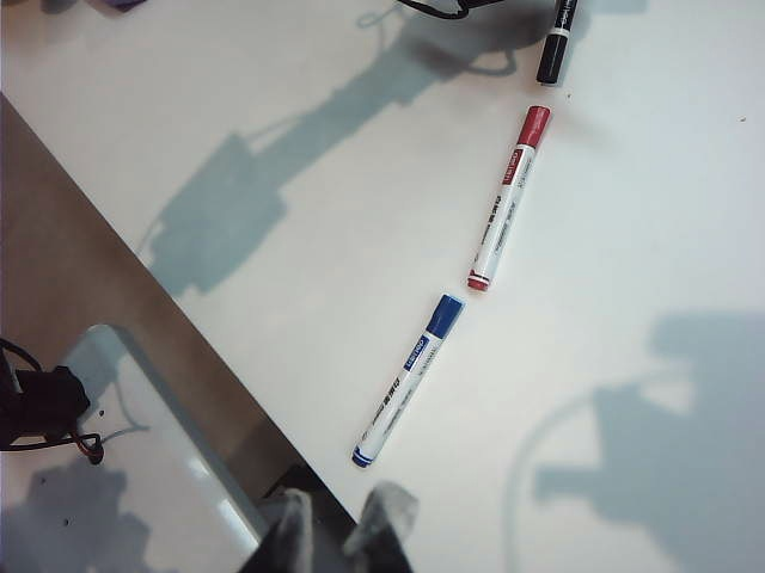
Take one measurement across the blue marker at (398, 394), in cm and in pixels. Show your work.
True size ≈ 14.6 cm
Endpoints: (358, 465), (455, 297)
Size in the image = √((455 − 358)² + (465 − 297)²) = 194 px
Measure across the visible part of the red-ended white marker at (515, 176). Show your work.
True size ≈ 14.3 cm
Endpoints: (477, 288), (539, 106)
Size in the image = √((539 − 477)² + (288 − 106)²) = 192 px
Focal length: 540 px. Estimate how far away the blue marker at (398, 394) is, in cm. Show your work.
Distance = focal length × true size / size in the image = 540 × 14.6 / 194 = 40.6 cm
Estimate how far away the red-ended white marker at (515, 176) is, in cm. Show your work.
Distance = focal length × true size / size in the image = 540 × 14.3 / 192 = 40.2 cm
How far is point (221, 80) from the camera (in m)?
0.536
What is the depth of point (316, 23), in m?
0.509
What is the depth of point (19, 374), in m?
0.452
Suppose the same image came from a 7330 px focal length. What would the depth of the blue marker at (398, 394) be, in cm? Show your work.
Distance = focal length × true size / size in the image = 7330 × 14.6 / 194 = 551.6 cm
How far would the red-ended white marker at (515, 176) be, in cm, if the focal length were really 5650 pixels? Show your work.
Distance = focal length × true size / size in the image = 5650 × 14.3 / 192 = 420.8 cm
